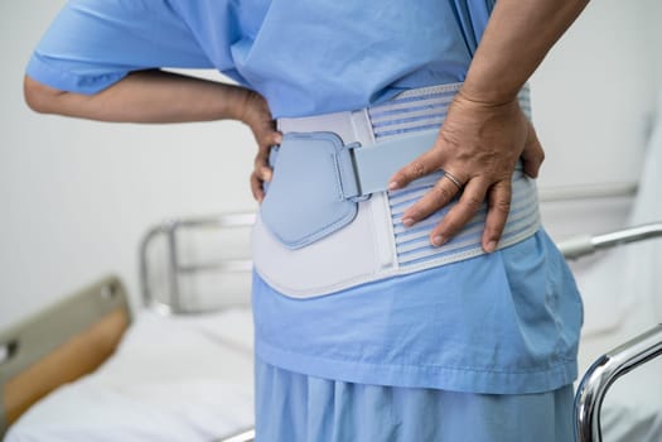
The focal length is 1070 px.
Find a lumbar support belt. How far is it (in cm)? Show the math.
Pixel: (360, 212)
Opposite edges: (259, 217), (536, 202)
Span in pixels = √((536 − 259)² + (217 − 202)²) = 277 px
Physical span ≈ 34.0 cm
Distance from the camera = focal length × physical span / span in pixels = 1070 × 34.0 / 277 = 131.3 cm
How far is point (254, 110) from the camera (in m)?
1.58
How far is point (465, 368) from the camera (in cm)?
126.0
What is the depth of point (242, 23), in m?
1.36
